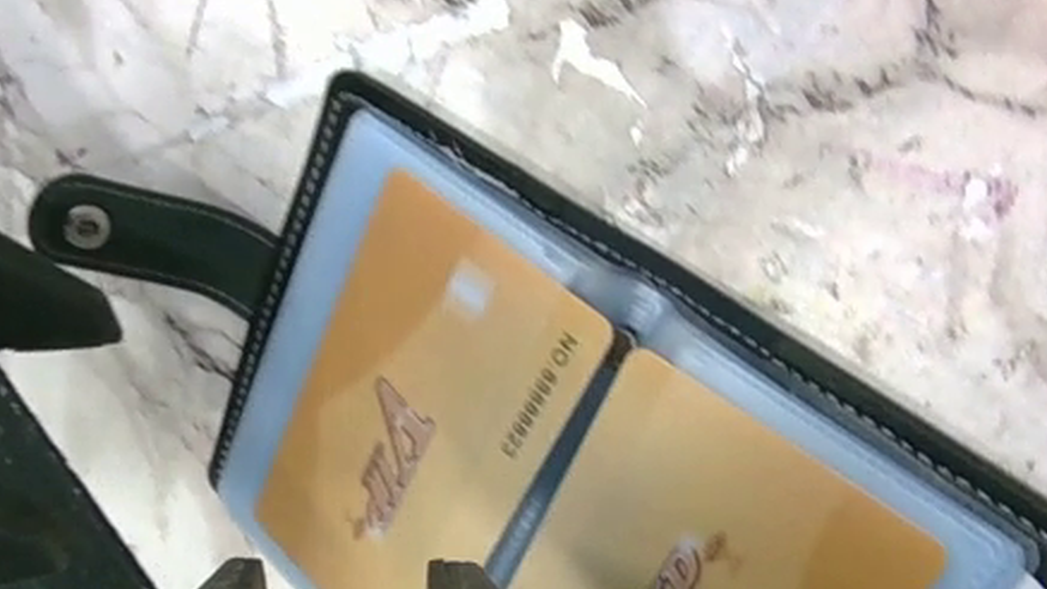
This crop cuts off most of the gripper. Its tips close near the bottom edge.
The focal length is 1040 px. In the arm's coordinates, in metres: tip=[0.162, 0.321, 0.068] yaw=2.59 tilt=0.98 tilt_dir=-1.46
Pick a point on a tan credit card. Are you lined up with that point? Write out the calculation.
Tan credit card: at (461, 350)
Going straight down, the gripper lands at: (523, 526)
Error right in the image: about -0.013 m
Error up in the image: about 0.030 m
Image right, in the arm's axes = (cos(yaw), sin(yaw)) = (cos(2.59), sin(2.59)) = (-0.852, 0.524)
Image up, in the arm's axes = (-sin(yaw), cos(yaw)) = (-0.524, -0.852)
Move = error right * image right + error up * image up = -0.013 * (-0.852, 0.524) + 0.030 * (-0.524, -0.852) = (-0.005, -0.032) m
Goal = tip + move = (0.162, 0.321) + (-0.005, -0.032) = (0.157, 0.289) m
Distance to move = sqrt((-0.005)^2 + (-0.032)^2) = 0.032 m
Lined up (within 0.02 m)? 0.032 >= 0.02, so no
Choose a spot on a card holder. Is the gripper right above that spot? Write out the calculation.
Card holder: at (109, 228)
Going straight down, the gripper lands at: (523, 526)
Error right in the image: about -0.094 m
Error up in the image: about 0.054 m
Image right, in the arm's axes = (cos(yaw), sin(yaw)) = (cos(2.59), sin(2.59)) = (-0.852, 0.524)
Image up, in the arm's axes = (-sin(yaw), cos(yaw)) = (-0.524, -0.852)
Move = error right * image right + error up * image up = -0.094 * (-0.852, 0.524) + 0.054 * (-0.524, -0.852) = (0.052, -0.095) m
Goal = tip + move = (0.162, 0.321) + (0.052, -0.095) = (0.214, 0.226) m
Distance to move = sqrt(0.052^2 + (-0.095)^2) = 0.108 m
Lined up (within 0.02 m)? 0.108 >= 0.02, so no
